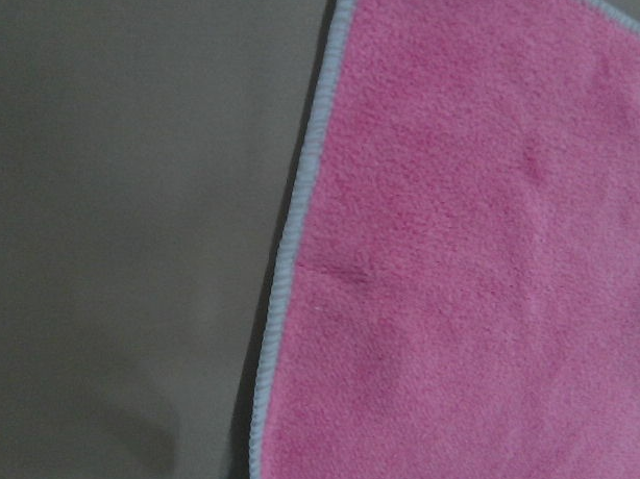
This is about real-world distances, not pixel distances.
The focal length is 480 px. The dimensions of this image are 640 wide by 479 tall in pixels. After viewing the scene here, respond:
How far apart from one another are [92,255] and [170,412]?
5.5cm

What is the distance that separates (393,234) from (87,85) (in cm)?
10.5

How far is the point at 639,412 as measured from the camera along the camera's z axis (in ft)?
0.730

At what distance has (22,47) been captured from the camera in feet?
0.427

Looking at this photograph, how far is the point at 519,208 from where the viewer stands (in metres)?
0.187

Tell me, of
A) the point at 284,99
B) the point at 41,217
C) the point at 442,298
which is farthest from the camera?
the point at 442,298

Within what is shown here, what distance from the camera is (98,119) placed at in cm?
13.8

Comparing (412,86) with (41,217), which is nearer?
(41,217)

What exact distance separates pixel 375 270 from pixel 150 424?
0.088 m

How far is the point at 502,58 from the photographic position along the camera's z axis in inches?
7.05

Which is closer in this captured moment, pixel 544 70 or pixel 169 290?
pixel 169 290

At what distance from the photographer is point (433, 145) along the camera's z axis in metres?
0.172

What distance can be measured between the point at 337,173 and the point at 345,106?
0.072 feet

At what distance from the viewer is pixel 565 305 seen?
20.0 centimetres

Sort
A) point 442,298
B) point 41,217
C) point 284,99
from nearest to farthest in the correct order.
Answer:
point 41,217
point 284,99
point 442,298

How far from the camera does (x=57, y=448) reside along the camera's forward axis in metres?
0.142

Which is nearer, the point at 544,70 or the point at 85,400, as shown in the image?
the point at 85,400

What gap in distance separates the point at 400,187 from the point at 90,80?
10.2cm

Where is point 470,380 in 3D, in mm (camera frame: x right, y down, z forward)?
(58, 55, 186)

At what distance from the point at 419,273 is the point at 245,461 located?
8.8cm

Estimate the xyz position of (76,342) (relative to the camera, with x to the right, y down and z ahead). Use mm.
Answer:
(-71, 30, 141)

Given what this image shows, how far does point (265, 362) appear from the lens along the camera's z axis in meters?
0.157

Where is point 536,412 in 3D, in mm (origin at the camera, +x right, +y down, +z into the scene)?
(90, 72, 200)
